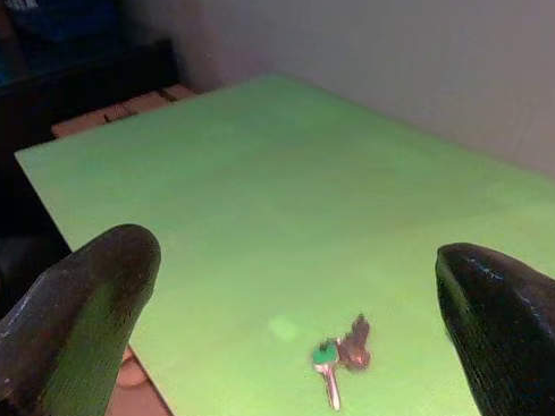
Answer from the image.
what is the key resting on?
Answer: the key is lying on the flat green surface.
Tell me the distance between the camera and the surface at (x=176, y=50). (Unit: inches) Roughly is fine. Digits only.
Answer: 39
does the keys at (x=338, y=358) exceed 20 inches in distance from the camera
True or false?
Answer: false
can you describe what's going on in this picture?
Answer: a gripper with two dark fingers is held over a green surface set against a plain pale wall. a small key with a green head lies near the front, with a brownish piece beside it. the rest of the surface is empty.
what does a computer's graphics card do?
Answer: it handles the work of drawing images and video for the screen.
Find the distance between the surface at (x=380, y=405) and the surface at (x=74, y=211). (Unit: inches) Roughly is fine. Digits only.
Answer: 14
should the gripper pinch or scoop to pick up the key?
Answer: pinch
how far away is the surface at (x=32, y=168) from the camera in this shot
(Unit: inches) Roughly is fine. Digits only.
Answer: 22
